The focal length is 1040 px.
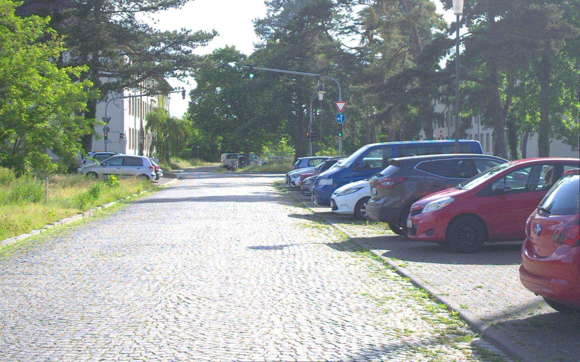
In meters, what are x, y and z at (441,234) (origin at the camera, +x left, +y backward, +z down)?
(-2.40, -16.23, 0.90)

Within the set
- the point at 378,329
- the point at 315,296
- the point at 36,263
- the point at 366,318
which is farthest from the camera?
the point at 36,263

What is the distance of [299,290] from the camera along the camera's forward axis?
11408 mm

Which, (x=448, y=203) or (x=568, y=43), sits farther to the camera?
(x=568, y=43)

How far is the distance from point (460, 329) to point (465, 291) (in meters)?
2.46

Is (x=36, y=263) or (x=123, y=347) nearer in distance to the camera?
(x=123, y=347)

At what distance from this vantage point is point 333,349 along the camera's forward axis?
7940 millimetres

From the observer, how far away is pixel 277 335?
8491 mm

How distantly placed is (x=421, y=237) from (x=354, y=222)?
7.22 m

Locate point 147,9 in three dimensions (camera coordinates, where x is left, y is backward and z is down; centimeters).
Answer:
(980, -7239, -1168)

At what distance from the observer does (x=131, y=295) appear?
10.9 meters

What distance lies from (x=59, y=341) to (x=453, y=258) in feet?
28.3

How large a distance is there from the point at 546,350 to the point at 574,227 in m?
1.21

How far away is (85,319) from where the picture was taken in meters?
9.30

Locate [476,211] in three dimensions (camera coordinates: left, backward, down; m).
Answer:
(-2.96, -16.23, 0.53)

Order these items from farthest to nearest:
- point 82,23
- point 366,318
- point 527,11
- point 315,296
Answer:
point 82,23
point 527,11
point 315,296
point 366,318

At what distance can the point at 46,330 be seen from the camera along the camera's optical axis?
881 cm

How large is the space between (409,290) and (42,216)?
1232 cm

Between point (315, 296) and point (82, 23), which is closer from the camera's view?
point (315, 296)

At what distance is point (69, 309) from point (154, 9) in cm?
6509

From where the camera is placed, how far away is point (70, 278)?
41.1ft

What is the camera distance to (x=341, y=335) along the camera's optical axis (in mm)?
8614

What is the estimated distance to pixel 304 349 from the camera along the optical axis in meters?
7.92
